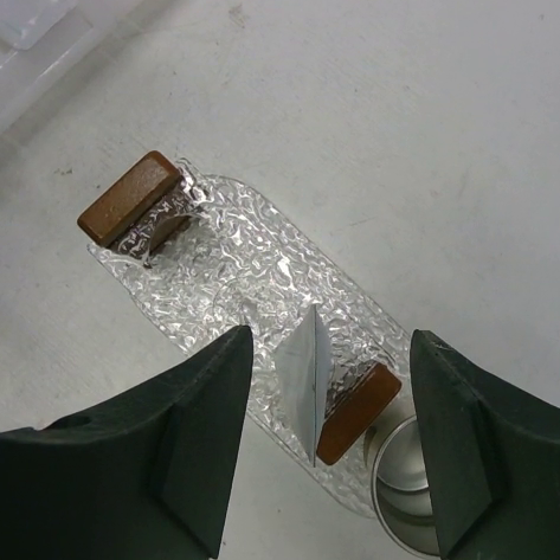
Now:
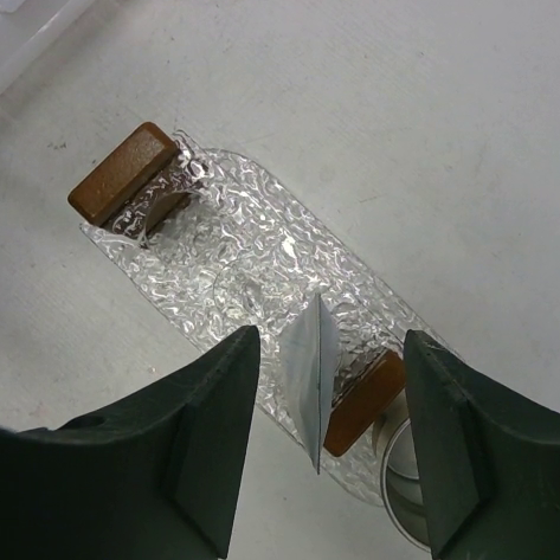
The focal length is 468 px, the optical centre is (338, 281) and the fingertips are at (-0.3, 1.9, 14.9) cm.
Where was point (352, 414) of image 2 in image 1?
[343, 425]
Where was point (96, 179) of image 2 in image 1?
[104, 203]
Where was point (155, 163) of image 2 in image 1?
[160, 189]
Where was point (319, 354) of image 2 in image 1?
[315, 360]
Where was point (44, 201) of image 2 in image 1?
[50, 224]
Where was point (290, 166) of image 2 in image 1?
[285, 191]
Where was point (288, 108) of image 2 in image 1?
[282, 137]
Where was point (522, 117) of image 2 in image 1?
[503, 146]
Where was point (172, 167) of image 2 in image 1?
[175, 192]
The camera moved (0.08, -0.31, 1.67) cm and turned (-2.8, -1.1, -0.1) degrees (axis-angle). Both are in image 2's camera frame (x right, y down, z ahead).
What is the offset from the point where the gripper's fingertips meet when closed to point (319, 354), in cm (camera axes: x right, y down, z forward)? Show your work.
In image 1: (315, 360)
Lens distortion: small, but the point shifts too little to triangulate reliably
Estimated depth ≈ 13.9 cm
Right of the camera = (x - centre x) · depth / focal length = (319 - 338) · 13.9 / 468 = -0.6 cm
Down from the camera = (y - centre y) · depth / focal length = (354 - 281) · 13.9 / 468 = 2.2 cm
Offset = (right, down, depth) - fingertips = (-0.6, 2.2, 13.9) - (-0.3, 1.9, 14.9) = (-0.3, 0.3, -1.0) cm
Would closing now pinch that exact spot? yes
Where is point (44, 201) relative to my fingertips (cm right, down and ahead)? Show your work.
In image 1: (50, 224)
Lens distortion: small
With the camera's turn undone = (50, 224) rotated by (2.8, 1.1, 0.1) degrees = (60, 201)
Parallax in x = 60 - 44 = 16 px
Pixels from centre = 60 - 338 = -278 px
Depth = (focal length · move right - pixels from centre · move ahead) / parallax = (468 · 0.08 - (-278) · 1.67) / 16 = (37.44 - (-464.26)) / 16 = 501.7 / 16 = 31.4 cm
Right of the camera ≈ -20.0 cm
Down from the camera ≈ -5.4 cm
Offset = (right, down, depth) - fingertips = (-20.0, -5.4, 31.4) - (-0.3, 1.9, 14.9) = (-19.7, -7.3, 16.5) cm
Would closing now pinch that exact spot? no
